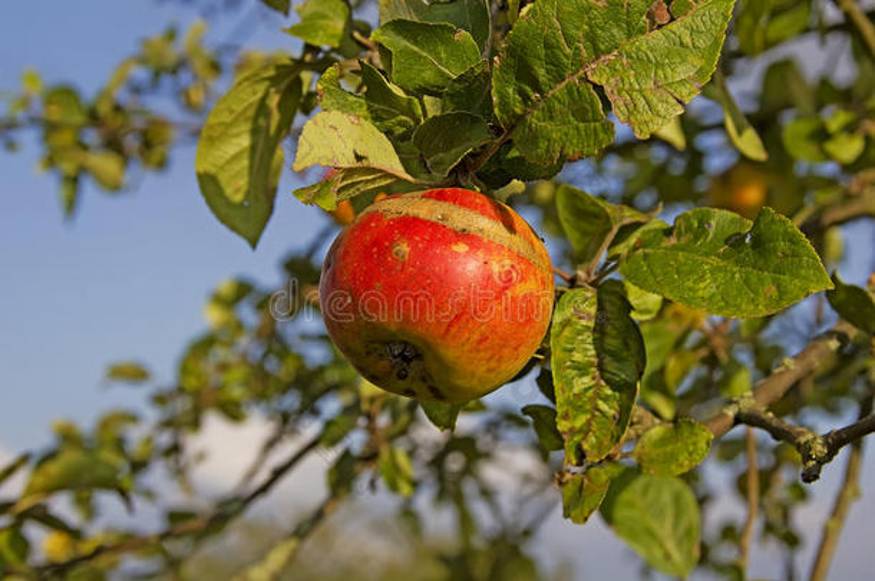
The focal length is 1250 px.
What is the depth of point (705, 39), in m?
0.342
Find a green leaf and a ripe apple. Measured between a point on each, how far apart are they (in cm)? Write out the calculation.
Green leaf: pixel (727, 263), depth ≈ 36.8 cm
Ripe apple: pixel (436, 294), depth ≈ 34.5 cm
Gap across the image ≈ 8.6 cm
Depth gap = 36.8 - 34.5 = 2.3 cm
Distance = sqrt(gap across the image^2 + depth gap^2) = sqrt(8.6^2 + 2.3^2) = 8.9 cm
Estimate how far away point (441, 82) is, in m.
0.363
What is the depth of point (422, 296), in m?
0.346
